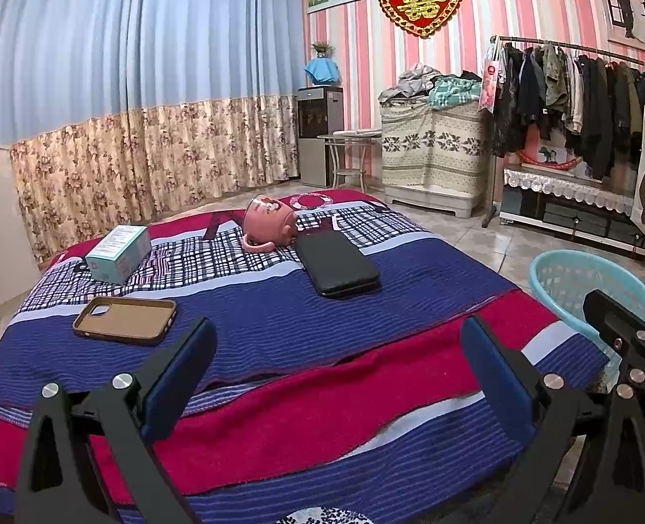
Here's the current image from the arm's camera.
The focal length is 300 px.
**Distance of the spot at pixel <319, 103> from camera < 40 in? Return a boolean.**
false

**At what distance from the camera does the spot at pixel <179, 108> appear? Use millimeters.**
2095 mm

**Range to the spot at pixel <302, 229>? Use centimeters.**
53.1 cm

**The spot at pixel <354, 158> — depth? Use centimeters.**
278.3 cm

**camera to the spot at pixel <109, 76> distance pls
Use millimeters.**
1518 mm

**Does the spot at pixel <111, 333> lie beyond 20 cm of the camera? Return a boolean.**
true

